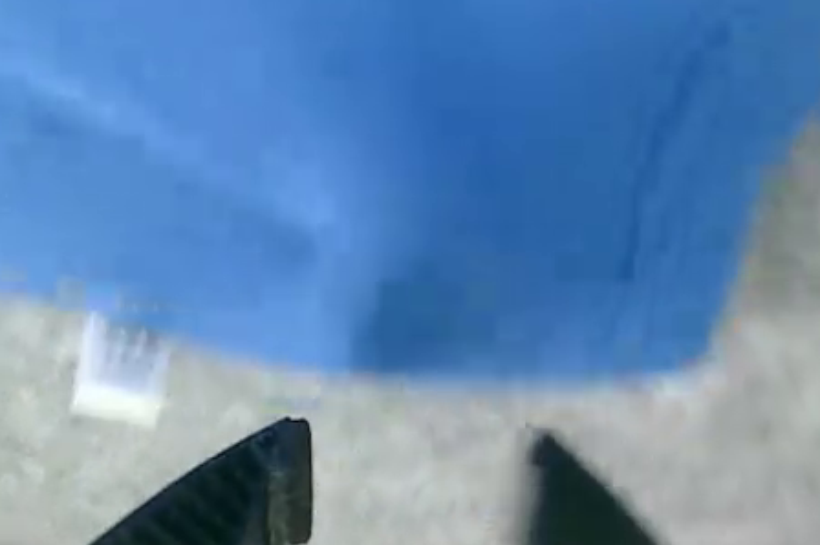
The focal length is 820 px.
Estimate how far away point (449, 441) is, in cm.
16.7
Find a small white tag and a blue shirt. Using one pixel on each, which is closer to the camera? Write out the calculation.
Small white tag: at (121, 366), depth: about 16.6 cm
Blue shirt: at (313, 108), depth: about 11.9 cm
Comparison: 11.9 < 16.6
Answer: blue shirt
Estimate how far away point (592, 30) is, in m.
0.106
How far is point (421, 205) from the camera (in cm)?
12.8
